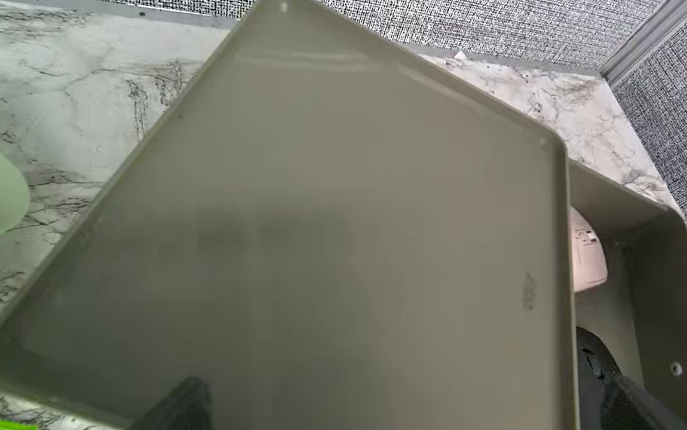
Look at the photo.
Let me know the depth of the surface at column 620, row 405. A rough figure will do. It's 8 cm away.
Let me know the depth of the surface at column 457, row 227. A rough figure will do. It's 18 cm away.
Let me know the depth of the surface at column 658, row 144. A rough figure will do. It's 67 cm away.
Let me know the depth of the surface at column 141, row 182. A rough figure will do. It's 15 cm away.
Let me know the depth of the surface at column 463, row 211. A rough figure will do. It's 19 cm away.
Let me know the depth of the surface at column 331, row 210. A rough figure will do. It's 16 cm away.
